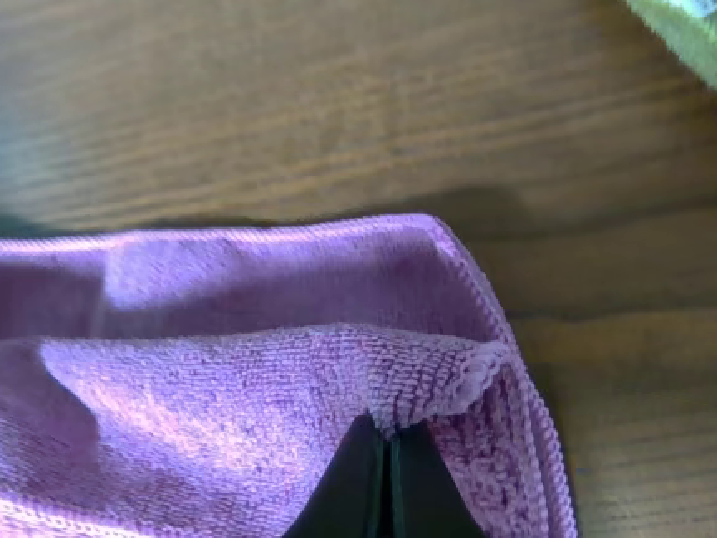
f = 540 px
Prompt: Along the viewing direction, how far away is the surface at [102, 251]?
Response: Roughly 8.3 inches from the viewpoint.

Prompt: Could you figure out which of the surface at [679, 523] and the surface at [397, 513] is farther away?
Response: The surface at [679, 523], I'd say.

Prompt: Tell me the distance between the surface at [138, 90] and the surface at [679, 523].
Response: That's roughly 9.6 inches.

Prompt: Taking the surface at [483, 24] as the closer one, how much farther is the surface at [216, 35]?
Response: 1.5 inches behind.

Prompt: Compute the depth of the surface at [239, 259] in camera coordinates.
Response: Its depth is about 7.4 inches.

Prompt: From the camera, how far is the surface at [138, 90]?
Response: 9.0 inches from the camera.

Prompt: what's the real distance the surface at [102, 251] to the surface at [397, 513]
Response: 7.2 inches or so.

